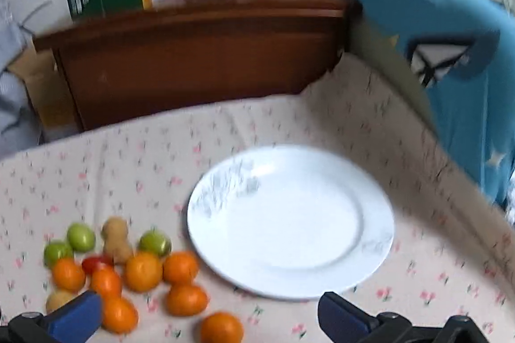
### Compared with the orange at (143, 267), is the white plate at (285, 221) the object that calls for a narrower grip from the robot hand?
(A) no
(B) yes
(A) no

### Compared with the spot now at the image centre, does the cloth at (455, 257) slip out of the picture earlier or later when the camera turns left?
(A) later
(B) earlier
(B) earlier

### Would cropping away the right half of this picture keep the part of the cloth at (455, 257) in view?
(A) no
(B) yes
(A) no

